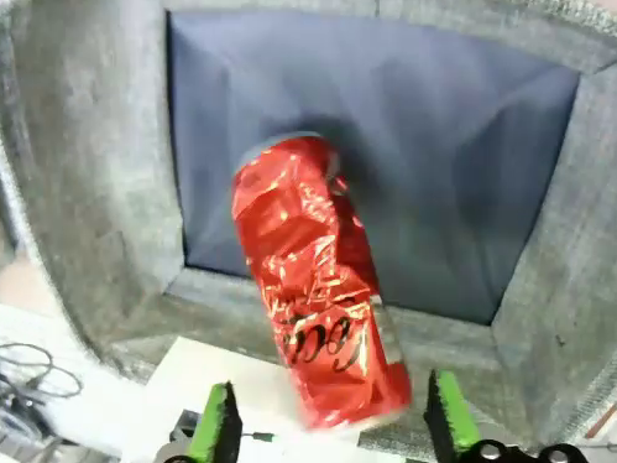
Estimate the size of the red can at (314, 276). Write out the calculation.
Actual span ≈ 13.4 cm
Edge pixels: (273, 145), (361, 422)
Span in the image = √((361 - 273)² + (422 - 145)²) = 291 px
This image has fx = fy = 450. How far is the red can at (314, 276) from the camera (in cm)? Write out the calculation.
Depth = focal length × actual span / span in the image = 450 × 13.4 / 291 = 20.7 cm
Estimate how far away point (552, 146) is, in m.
0.19
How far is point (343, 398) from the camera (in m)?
0.20
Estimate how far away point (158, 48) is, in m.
0.20
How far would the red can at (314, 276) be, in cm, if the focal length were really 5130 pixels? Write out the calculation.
Depth = focal length × actual span / span in the image = 5130 × 13.4 / 291 = 236.2 cm
